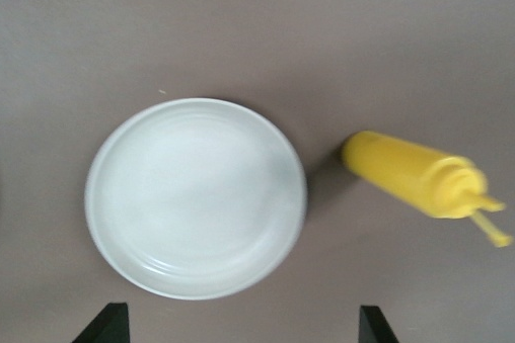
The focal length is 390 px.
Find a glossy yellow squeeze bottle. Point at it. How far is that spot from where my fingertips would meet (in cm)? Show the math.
Where the fingertips would meet: at (248, 314), depth ≈ 16.4 cm
Glossy yellow squeeze bottle: at (420, 176), depth ≈ 29.1 cm
Forward = object depth - fingertip depth = 29.1 - 16.4 = 12.7 cm
Right of the fingertips ≈ 11.9 cm
Down from the fingertips ≈ -5.6 cm
Total distance = sqrt(forward^2 + right^2 + down^2) = sqrt(12.7^2 + 11.9^2 + (-5.6)^2) = 18.3 cm
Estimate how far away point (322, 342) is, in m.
0.468
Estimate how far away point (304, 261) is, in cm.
43.1
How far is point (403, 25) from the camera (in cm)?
38.2
